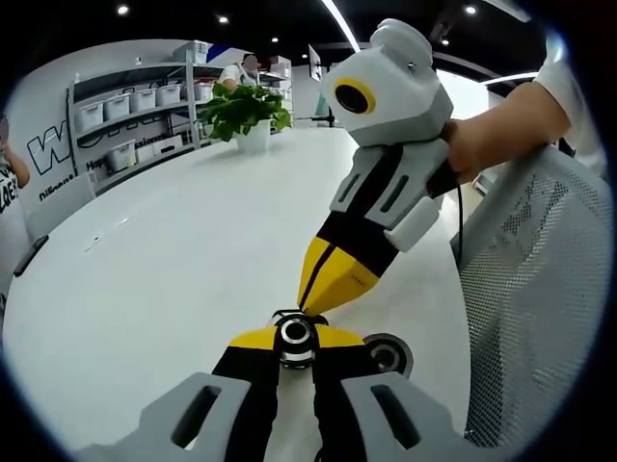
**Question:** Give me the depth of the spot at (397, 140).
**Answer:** 4.4 inches

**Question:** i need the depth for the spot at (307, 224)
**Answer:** 10.7 inches

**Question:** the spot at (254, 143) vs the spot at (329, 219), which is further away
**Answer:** The spot at (254, 143)

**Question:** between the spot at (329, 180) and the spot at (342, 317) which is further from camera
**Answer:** The spot at (329, 180)

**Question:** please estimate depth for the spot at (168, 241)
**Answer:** 9.9 inches

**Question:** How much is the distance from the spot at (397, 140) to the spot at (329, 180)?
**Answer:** 12.2 inches

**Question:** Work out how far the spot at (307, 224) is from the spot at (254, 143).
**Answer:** 23.3 inches

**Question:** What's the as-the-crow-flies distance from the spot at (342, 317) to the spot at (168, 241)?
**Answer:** 10.2 inches

